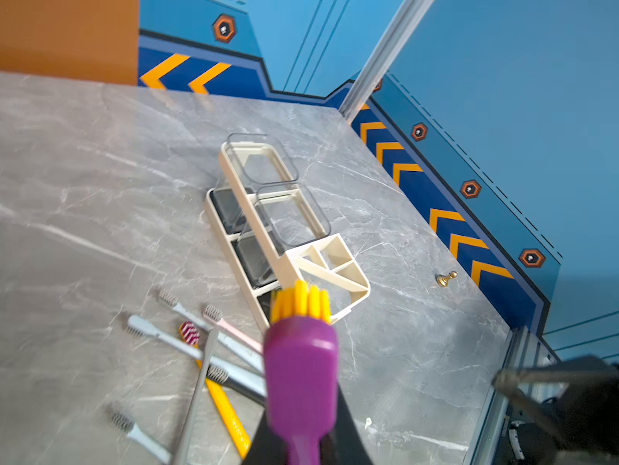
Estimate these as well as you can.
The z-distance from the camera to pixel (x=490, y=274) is 0.674 m.
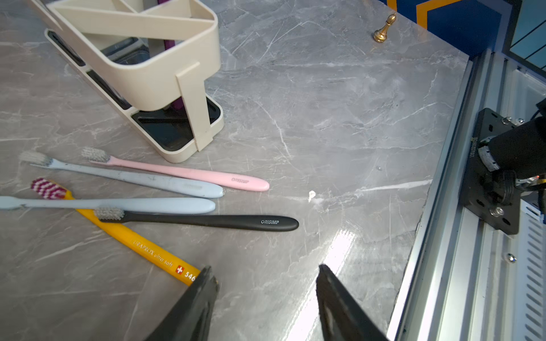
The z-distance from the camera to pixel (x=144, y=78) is 0.115 m.
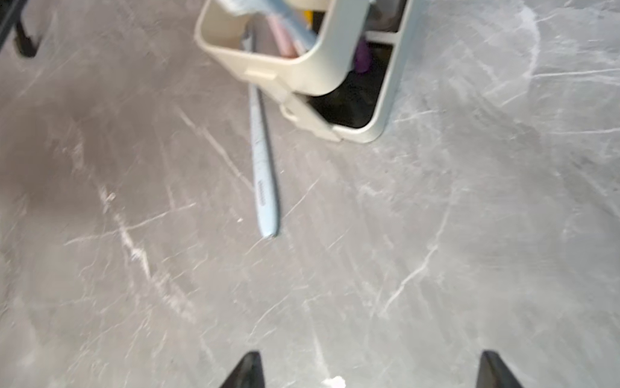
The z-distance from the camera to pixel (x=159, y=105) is 0.388 m.
